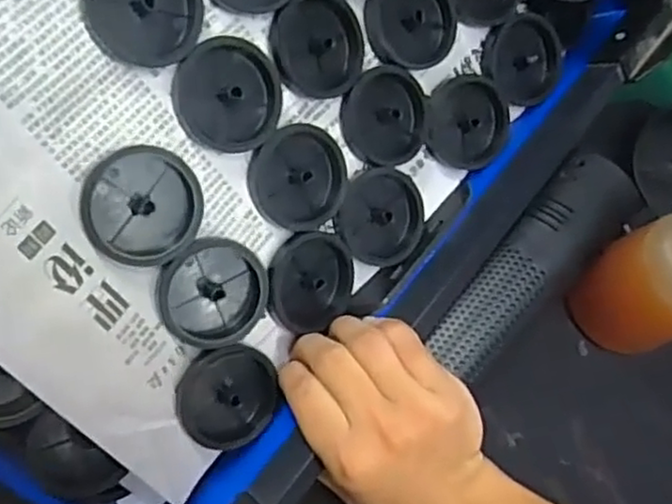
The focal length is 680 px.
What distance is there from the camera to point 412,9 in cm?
38.0

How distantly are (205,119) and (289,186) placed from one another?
55mm

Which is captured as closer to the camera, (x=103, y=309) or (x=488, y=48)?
(x=103, y=309)

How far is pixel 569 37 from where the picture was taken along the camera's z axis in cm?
45.8

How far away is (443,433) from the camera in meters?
0.329

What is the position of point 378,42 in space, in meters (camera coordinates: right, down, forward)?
(0.023, -0.114, 0.373)

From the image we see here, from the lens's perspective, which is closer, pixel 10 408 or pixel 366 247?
pixel 10 408

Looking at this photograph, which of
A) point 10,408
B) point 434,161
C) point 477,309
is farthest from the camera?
point 434,161

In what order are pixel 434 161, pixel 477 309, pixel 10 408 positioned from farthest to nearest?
pixel 434 161 > pixel 477 309 > pixel 10 408

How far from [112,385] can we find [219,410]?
0.196ft

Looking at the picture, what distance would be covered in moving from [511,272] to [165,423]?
0.195 meters

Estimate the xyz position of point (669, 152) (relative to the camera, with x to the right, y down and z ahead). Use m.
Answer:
(0.223, -0.066, 0.466)

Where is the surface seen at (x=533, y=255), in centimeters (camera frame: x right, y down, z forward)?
(10.5, 0.2, 37.0)

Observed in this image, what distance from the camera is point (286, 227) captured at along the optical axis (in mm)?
352

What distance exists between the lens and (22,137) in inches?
10.97

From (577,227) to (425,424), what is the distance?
14.0cm

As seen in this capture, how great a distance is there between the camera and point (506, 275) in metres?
0.368

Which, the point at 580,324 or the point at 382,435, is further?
the point at 580,324

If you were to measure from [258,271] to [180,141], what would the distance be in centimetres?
7.3

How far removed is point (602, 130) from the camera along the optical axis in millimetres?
461

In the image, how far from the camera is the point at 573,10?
44.8cm

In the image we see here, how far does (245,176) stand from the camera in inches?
13.38

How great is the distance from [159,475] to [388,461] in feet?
0.373
